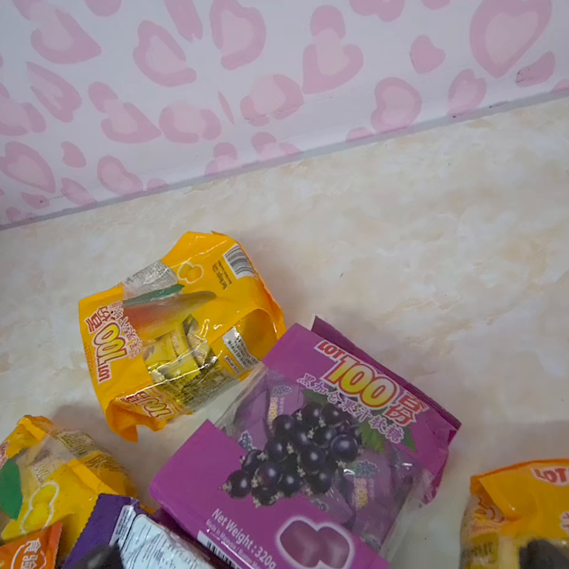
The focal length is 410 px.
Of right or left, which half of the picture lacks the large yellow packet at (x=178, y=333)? right
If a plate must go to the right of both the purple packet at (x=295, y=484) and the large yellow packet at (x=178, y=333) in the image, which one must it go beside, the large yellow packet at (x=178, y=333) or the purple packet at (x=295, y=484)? the purple packet
